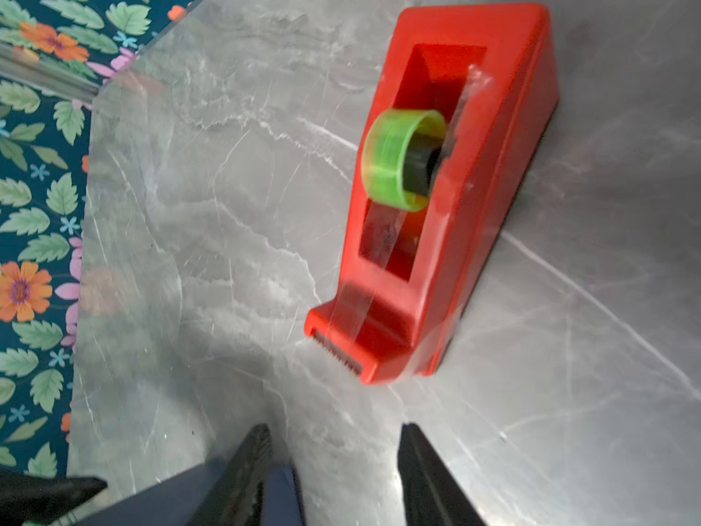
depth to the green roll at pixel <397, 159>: 12 cm
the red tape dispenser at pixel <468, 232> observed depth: 14 cm
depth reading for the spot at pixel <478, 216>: 14 cm
